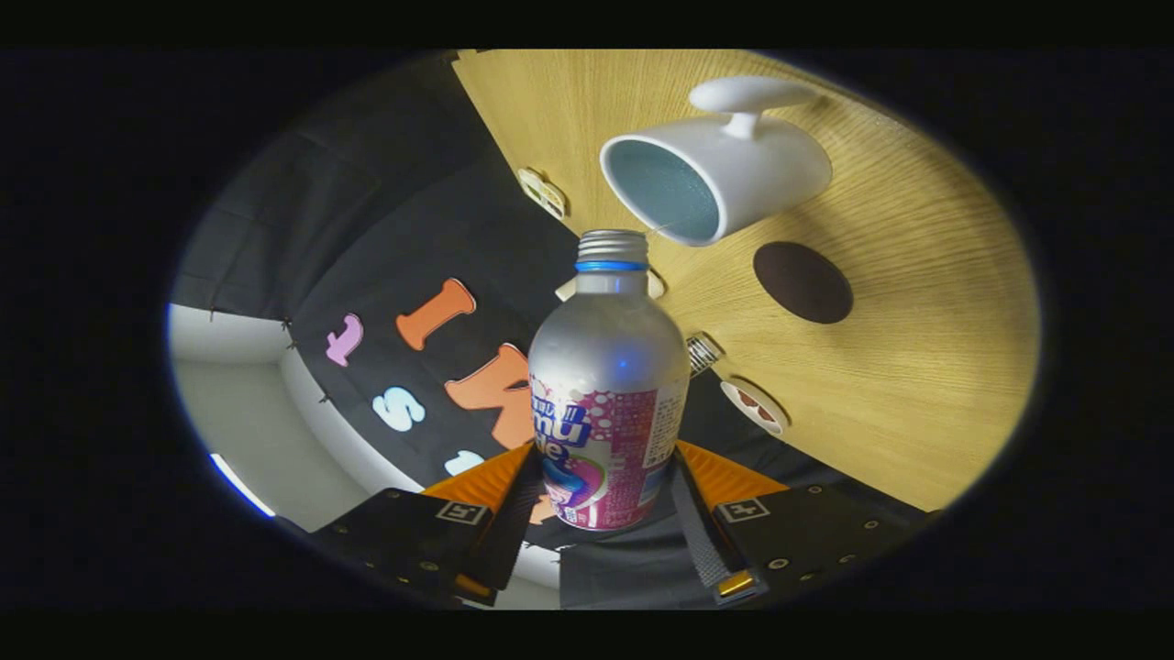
Comparing the coaster @ (x=802, y=281) and the cup @ (x=735, y=165), the more distant object is the coaster.
From the image, the width of the bottle @ (x=608, y=385) is estimated at 57 millimeters.
Seen from the camera, the bottle @ (x=608, y=385) lies at a depth of 93 millimeters.
